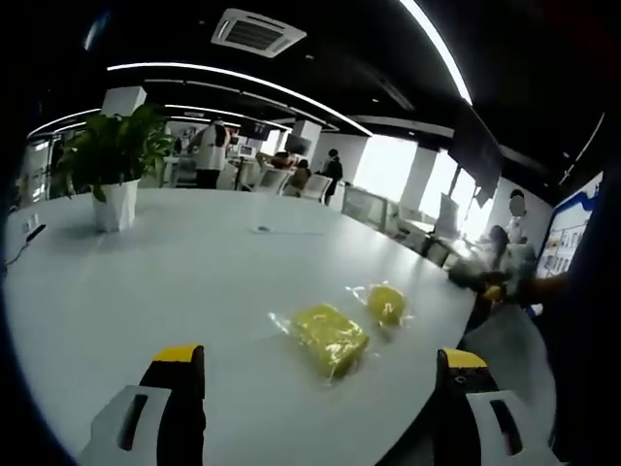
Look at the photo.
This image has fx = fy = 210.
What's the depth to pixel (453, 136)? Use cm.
69.3

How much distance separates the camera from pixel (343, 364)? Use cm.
22.4

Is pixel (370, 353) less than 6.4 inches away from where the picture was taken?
No

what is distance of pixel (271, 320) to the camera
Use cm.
28.8

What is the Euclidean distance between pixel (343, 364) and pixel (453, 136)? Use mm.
1008

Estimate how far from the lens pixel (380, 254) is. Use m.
0.747

